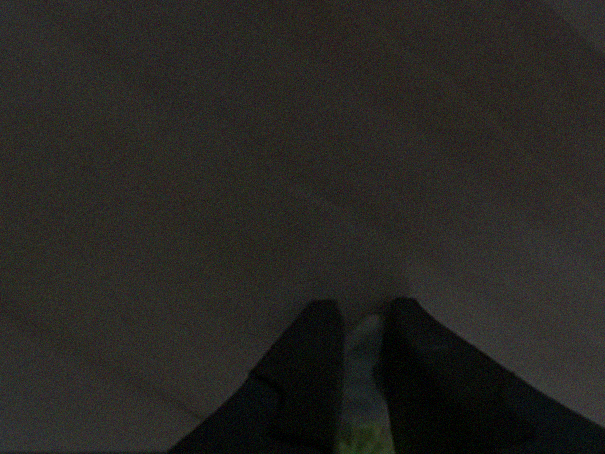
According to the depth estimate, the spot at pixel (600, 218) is 102 mm from the camera.
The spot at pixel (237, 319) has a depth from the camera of 106 mm.
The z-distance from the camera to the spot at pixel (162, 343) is 107 mm.
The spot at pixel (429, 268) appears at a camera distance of 104 mm.
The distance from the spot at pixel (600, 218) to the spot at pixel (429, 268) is 30 mm.
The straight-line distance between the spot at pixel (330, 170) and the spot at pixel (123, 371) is 52 mm.
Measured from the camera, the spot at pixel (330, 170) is 96 mm away.
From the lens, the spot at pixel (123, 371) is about 109 mm away.
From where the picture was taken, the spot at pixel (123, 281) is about 102 mm away.
